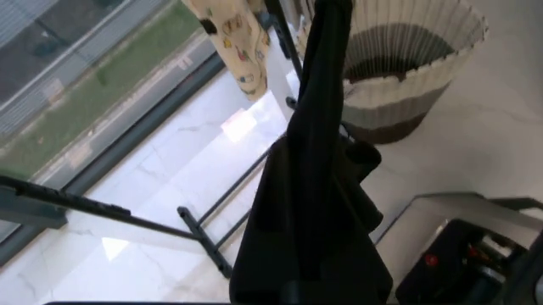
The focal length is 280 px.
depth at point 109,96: 53.5 inches
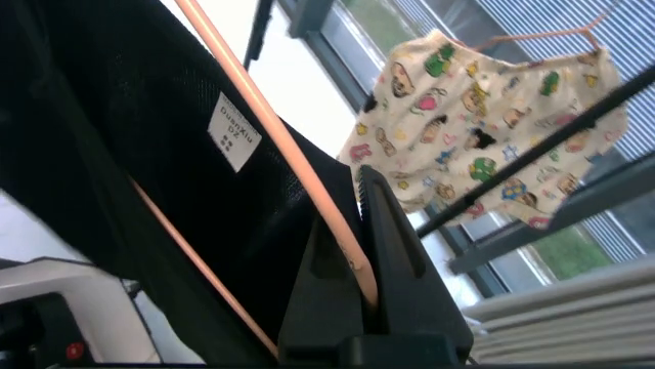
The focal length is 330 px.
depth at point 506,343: 46.0 inches
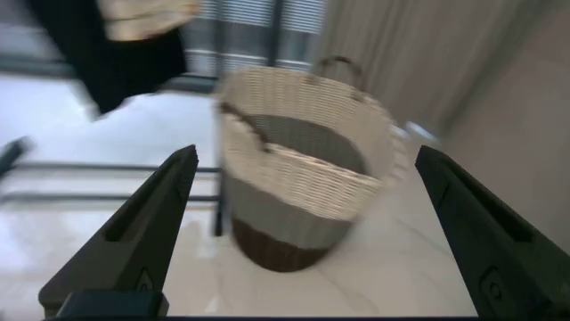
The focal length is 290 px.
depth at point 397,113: 57.6 inches
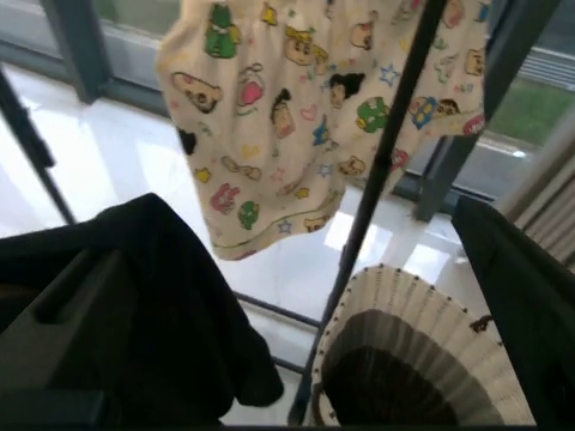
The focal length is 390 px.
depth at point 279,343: 43.6 inches
